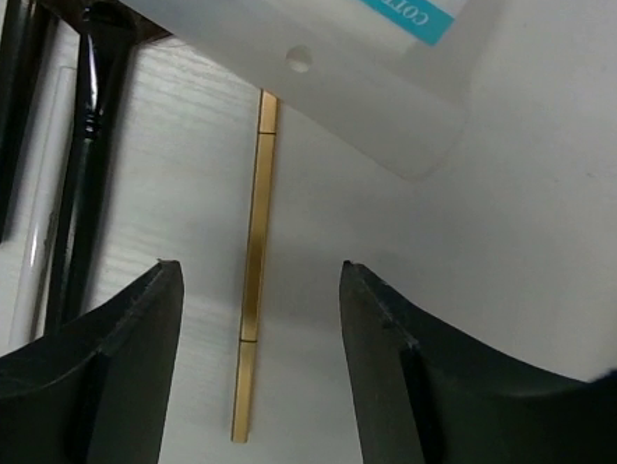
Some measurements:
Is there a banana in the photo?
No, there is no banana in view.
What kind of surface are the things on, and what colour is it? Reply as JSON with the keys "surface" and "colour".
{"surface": "flat, smooth surface", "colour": "light grey"}
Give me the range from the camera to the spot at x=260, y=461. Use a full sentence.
In this image, the depth of the spot at x=260, y=461 is roughly 21.2 cm.
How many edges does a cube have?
A cube has twelve edges.
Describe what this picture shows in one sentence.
Two black gripper fingers reach toward a thin gold stick on a pale surface, with dark and whitish rods to the left and a translucent plastic item with a blue label above.
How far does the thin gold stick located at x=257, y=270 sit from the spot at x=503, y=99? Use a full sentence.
The estimated distance from the thin gold stick located at x=257, y=270 to the spot at x=503, y=99 is 10.2 cm.
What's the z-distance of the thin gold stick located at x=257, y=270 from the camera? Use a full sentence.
Relative to the camera, the thin gold stick located at x=257, y=270 sits at a depth of 19.4 cm.
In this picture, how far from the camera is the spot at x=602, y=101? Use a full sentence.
In camera coordinates, the spot at x=602, y=101 has a depth of 19.2 cm.
